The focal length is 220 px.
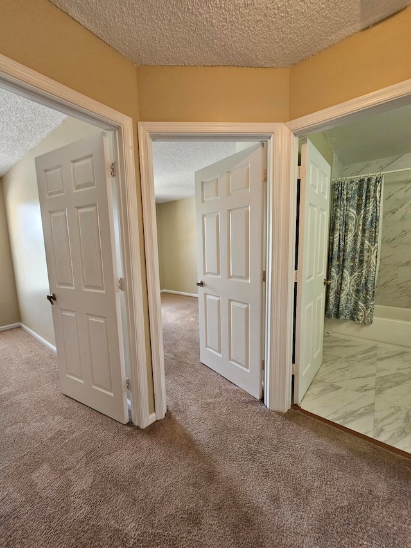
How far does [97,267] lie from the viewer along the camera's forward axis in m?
1.54

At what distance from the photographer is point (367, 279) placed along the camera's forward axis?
9.03ft

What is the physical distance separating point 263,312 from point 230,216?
0.85m

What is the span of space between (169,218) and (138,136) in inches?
180

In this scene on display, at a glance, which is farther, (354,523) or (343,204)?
(343,204)

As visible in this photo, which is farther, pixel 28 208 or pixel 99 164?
pixel 28 208

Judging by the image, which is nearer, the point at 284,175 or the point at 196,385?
the point at 284,175

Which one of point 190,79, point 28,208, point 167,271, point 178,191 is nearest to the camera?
point 190,79

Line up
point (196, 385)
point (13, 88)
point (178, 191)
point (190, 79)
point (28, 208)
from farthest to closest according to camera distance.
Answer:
point (178, 191) → point (28, 208) → point (196, 385) → point (190, 79) → point (13, 88)

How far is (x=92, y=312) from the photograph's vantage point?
164cm

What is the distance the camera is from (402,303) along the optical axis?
10.3 feet

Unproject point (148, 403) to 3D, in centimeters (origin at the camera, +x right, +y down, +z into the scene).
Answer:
(-42, 96, 164)

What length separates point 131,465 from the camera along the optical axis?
4.46 feet

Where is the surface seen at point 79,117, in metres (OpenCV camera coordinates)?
(-0.69, -0.85, 1.21)

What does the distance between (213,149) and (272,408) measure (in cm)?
278

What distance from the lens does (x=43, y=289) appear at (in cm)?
280

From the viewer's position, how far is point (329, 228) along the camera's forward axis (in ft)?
9.54

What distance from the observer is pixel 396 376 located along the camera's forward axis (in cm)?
216

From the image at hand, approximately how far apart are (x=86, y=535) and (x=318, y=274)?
2278 mm

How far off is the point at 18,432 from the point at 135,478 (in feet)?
3.45

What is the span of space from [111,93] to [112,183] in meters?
0.48

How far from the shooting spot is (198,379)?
222 centimetres

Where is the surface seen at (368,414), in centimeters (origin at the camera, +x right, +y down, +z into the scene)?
(126, 108, 171)
